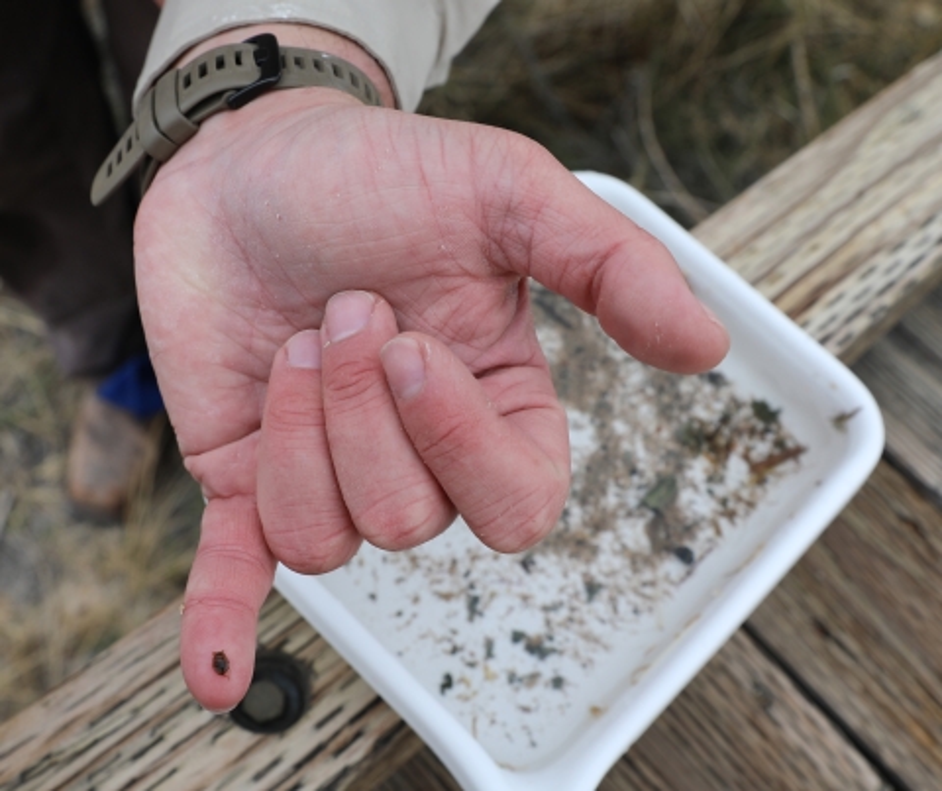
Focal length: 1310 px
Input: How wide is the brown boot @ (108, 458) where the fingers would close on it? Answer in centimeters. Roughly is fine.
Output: 11 centimeters.
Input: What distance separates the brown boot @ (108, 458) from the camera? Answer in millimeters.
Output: 1284 millimeters.
